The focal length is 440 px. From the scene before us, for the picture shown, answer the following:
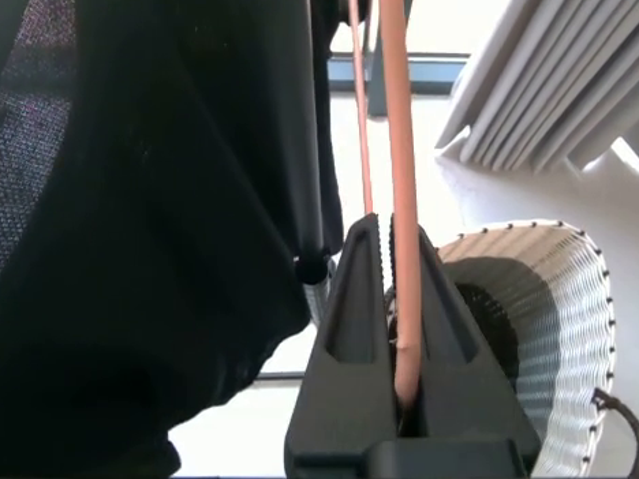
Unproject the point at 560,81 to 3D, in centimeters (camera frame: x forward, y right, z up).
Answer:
(100.6, 57.4, 37.7)

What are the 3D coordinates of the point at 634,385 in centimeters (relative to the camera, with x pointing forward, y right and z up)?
(126.0, 95.3, -44.3)

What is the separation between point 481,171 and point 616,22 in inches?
24.15

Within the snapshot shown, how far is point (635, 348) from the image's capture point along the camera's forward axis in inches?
50.66

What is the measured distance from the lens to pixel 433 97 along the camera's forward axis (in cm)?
146.9

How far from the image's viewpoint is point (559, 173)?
142.2cm

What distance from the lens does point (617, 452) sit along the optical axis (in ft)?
4.00

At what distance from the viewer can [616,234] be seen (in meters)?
1.37

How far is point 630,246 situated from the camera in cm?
136.2

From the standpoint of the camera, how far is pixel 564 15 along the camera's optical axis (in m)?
0.85

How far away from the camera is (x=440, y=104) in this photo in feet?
4.80

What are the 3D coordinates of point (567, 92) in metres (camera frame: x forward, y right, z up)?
(1.048, 0.616, 0.366)

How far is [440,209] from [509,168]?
28.3cm

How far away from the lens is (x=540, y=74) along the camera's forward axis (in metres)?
1.00
